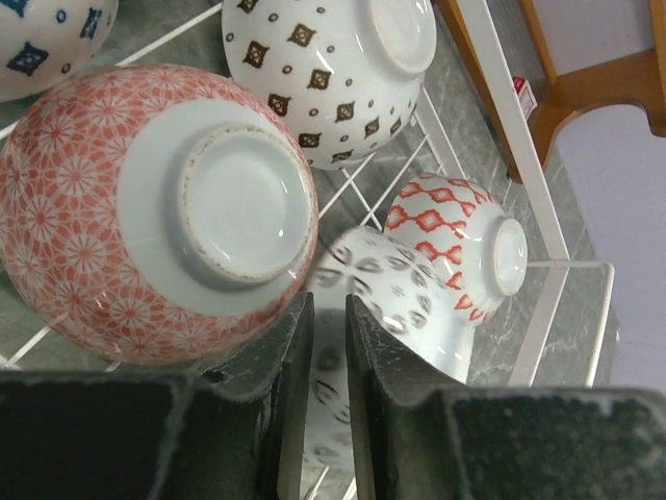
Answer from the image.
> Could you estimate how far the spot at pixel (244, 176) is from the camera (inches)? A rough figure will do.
5
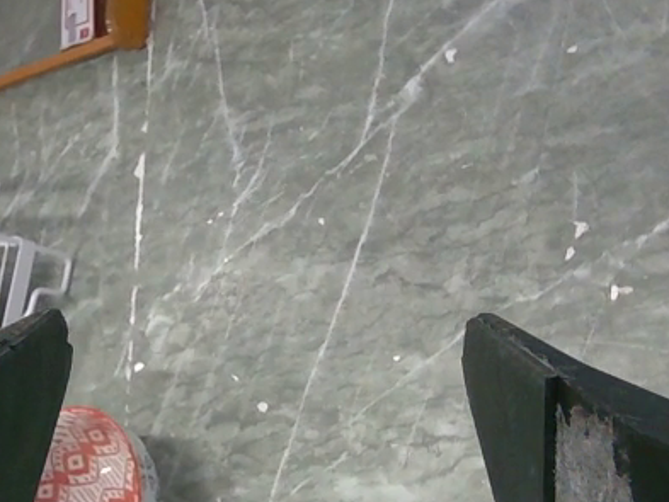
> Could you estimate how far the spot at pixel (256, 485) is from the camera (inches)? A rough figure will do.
17
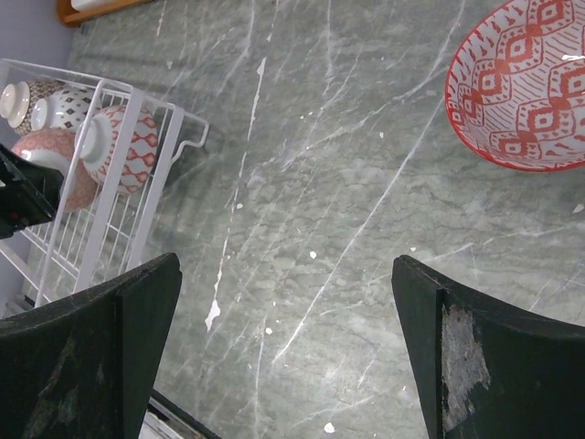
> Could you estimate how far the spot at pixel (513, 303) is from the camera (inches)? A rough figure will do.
10
